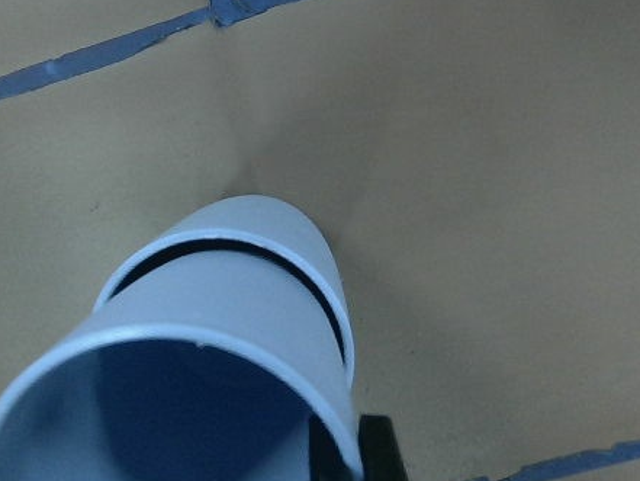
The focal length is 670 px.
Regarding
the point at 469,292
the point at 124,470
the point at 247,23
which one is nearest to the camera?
the point at 124,470

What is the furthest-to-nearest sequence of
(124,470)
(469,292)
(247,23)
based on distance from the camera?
1. (469,292)
2. (247,23)
3. (124,470)

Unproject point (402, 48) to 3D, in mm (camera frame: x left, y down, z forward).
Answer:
(-34, -79, 275)

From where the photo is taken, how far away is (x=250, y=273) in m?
0.18

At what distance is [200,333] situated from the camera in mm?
133

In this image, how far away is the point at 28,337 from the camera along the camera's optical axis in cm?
30.8

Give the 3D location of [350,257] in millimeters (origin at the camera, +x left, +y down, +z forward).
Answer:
(-13, 8, 294)

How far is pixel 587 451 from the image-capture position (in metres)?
0.31

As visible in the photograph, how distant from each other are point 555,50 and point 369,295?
129mm

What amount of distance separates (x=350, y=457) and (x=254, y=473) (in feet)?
0.22

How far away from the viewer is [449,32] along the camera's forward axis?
0.896ft

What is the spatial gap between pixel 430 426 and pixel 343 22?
0.18m

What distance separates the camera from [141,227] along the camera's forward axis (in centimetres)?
29.5

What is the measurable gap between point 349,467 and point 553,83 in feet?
0.66

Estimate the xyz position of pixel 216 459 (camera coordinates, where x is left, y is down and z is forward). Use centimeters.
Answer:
(3.0, 6.4, 20.0)

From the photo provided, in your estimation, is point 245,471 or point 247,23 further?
point 247,23

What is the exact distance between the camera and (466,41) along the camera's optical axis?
0.898 feet

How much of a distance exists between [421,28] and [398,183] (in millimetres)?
65

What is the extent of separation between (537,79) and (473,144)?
0.04 metres

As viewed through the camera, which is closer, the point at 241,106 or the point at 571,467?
the point at 241,106

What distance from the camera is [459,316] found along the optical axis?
0.981ft

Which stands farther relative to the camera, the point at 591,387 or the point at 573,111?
the point at 591,387

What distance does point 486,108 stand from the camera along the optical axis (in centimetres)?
27.9
